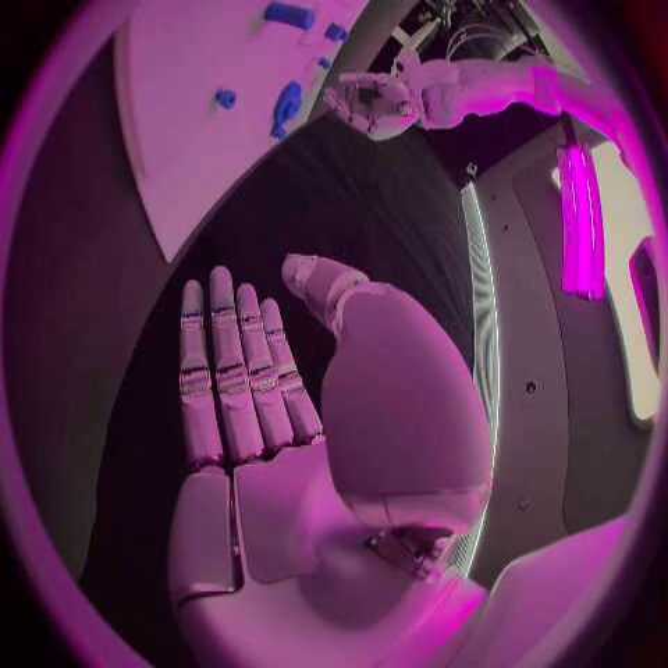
Would pixel (x=478, y=203) be farther from the viewpoint than pixel (x=487, y=312)?
[A] No
[B] Yes
[B]

Give me the range from the camera to pixel (x=191, y=162).
[A] 0.6 ft
[B] 0.1 ft
[C] 0.4 ft
[D] 0.2 ft
[C]

Pixel (x=472, y=206) is how far from the camera?
[A] 1.5 ft
[B] 6.2 ft
[C] 0.7 ft
[D] 3.0 ft
[B]

Figure out the depth difference between pixel (x=473, y=234) and the closer pixel (x=180, y=189)
[A] 5.7 ft
[B] 14.6 ft
[C] 23.5 ft
[D] 9.1 ft
[A]

Measure how far pixel (x=473, y=173) and pixel (x=478, y=203) are from each other.
[A] 0.6 ft
[B] 1.4 ft
[C] 2.0 ft
[D] 0.9 ft
[B]

Say the depth of pixel (x=473, y=173).
[A] 3.6 ft
[B] 5.9 ft
[C] 9.6 ft
[D] 15.6 ft
[B]

How far is pixel (x=487, y=312) from pixel (x=473, y=234)?
[A] 6.5 ft
[B] 1.4 ft
[C] 3.0 ft
[C]

